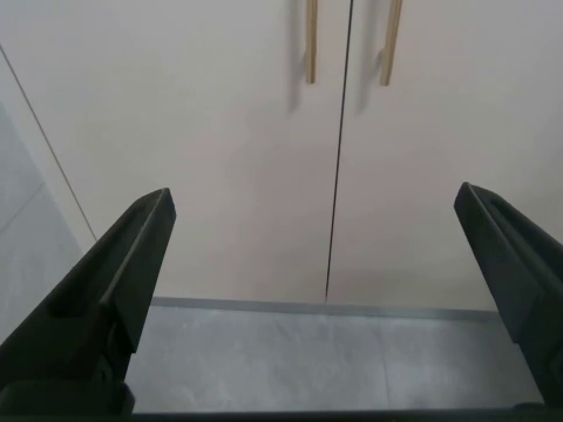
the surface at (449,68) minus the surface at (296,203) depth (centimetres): -14
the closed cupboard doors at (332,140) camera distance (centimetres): 44
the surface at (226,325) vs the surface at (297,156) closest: surface at (297,156)
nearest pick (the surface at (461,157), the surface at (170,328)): surface at (461,157)
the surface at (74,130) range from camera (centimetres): 47
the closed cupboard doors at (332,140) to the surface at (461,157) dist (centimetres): 15
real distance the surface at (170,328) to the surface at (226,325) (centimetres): 11
